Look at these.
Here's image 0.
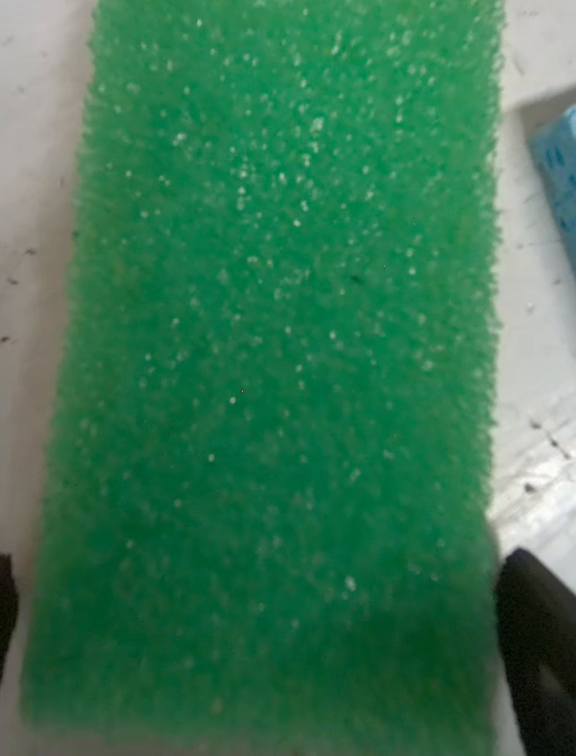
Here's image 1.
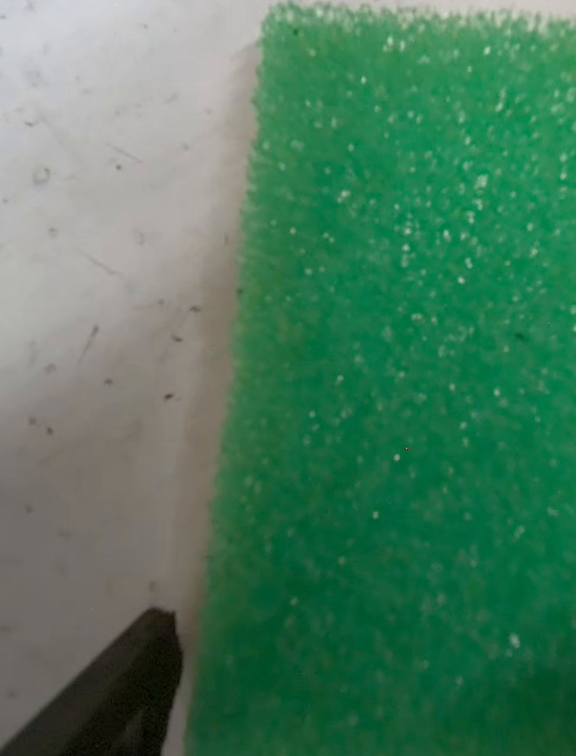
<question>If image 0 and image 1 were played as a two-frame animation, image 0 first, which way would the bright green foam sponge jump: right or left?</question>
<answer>right</answer>
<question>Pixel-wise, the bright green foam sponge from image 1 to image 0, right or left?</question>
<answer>left</answer>
